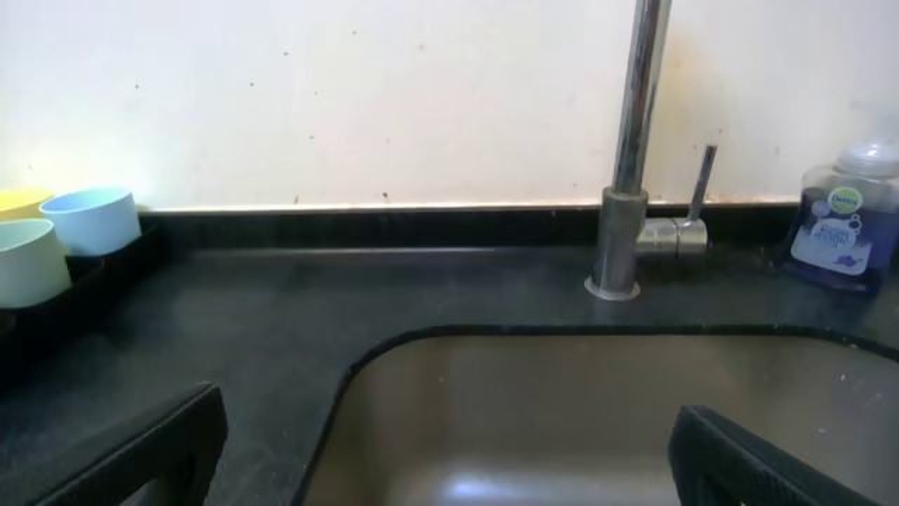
Prompt: Left or right of the claw is the faucet at column 635, row 236?
Response: Right

Prompt: How far in front of the end effector tip, along its axis, is the faucet at column 635, row 236?
Response: 282 mm

Prompt: How far ahead, along the approach direction, is the black tray at column 42, row 325 from the gripper fingers?
Response: 214 mm

Prompt: Lateral offset, tool tip to the black tray at column 42, row 325?
Response: 321 mm left

